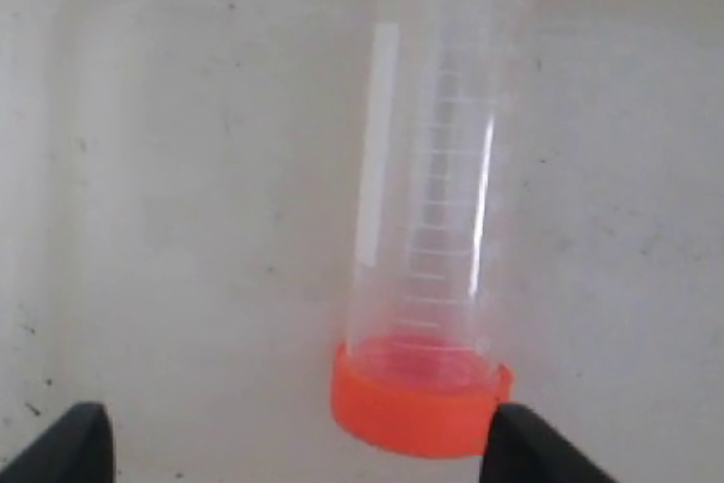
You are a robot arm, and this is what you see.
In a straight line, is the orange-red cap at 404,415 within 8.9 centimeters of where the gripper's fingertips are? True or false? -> True
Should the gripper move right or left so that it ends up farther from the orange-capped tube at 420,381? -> Left
